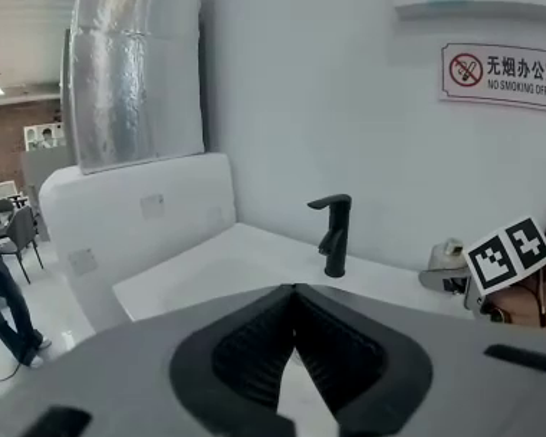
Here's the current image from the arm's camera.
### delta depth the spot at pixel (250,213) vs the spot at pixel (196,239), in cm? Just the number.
9.9

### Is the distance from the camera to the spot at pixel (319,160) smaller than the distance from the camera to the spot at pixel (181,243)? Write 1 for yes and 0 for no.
1

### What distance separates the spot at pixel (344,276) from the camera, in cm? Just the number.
45.9

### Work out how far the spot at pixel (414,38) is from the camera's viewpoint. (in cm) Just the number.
27.9

